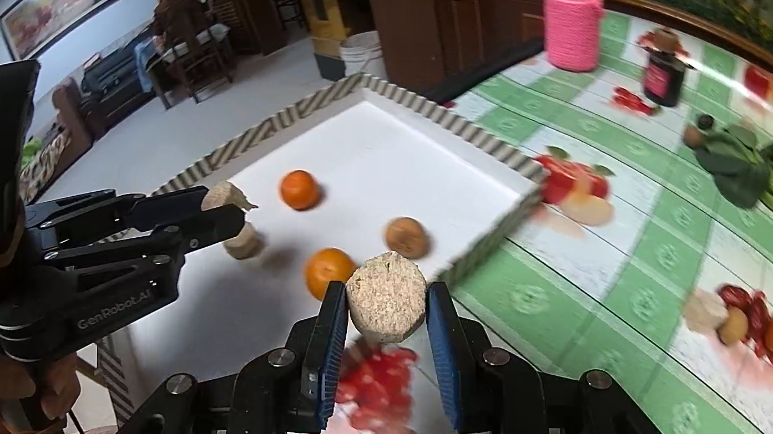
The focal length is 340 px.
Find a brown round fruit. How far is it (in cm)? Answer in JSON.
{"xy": [404, 236], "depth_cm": 21.6}
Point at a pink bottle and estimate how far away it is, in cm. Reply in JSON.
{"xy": [573, 8], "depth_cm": 32.1}
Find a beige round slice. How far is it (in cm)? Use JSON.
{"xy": [385, 293], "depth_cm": 11.5}
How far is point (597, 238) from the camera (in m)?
0.21
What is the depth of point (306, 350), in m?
0.08
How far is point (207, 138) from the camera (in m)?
2.17
